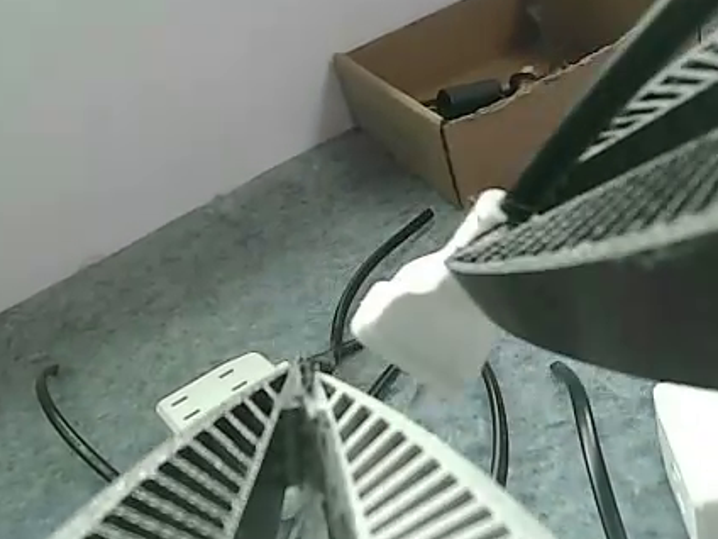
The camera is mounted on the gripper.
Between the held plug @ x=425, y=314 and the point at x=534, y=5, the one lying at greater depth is the point at x=534, y=5.
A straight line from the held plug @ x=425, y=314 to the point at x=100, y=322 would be 31.7 cm long.
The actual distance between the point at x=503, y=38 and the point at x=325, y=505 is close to 46.7 cm.
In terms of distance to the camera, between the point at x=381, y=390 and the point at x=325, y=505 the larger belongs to the point at x=381, y=390.
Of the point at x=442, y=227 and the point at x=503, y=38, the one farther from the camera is the point at x=503, y=38.
